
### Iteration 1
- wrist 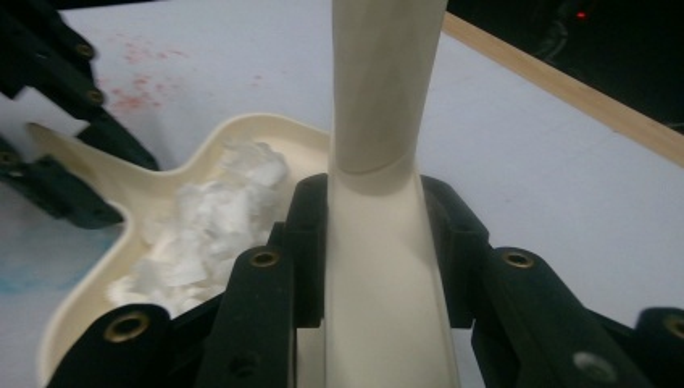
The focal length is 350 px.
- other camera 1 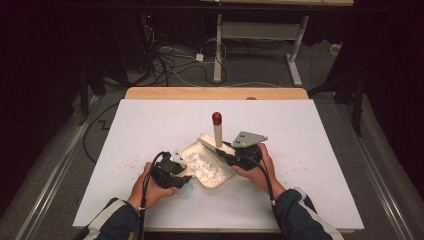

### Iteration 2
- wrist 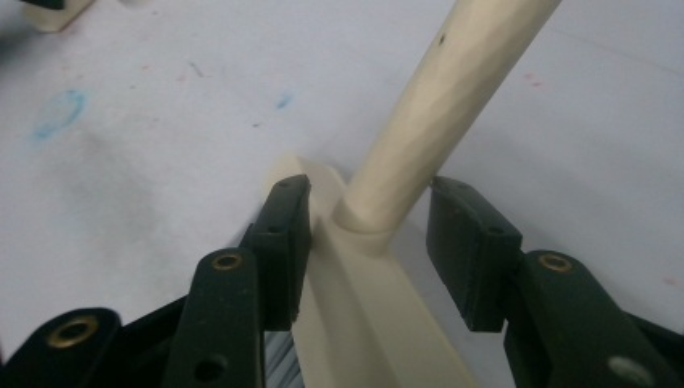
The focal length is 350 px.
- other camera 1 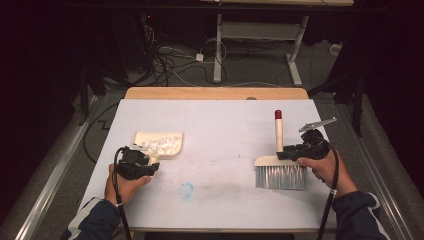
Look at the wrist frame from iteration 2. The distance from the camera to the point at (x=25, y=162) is 0.274 m.
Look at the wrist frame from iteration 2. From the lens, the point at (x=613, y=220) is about 0.143 m away.
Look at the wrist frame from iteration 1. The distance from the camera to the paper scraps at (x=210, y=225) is 0.155 m.
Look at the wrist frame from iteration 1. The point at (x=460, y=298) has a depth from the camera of 0.080 m.
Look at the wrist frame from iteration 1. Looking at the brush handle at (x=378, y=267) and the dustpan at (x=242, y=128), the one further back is the dustpan.
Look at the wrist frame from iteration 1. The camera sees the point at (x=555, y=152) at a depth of 0.266 m.
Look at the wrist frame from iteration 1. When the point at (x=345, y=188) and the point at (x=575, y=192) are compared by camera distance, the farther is the point at (x=575, y=192).
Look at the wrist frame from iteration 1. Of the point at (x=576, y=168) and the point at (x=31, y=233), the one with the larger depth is the point at (x=576, y=168).
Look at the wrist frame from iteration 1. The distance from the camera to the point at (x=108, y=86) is 0.268 m.
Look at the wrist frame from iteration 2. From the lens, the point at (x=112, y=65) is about 0.291 m away.
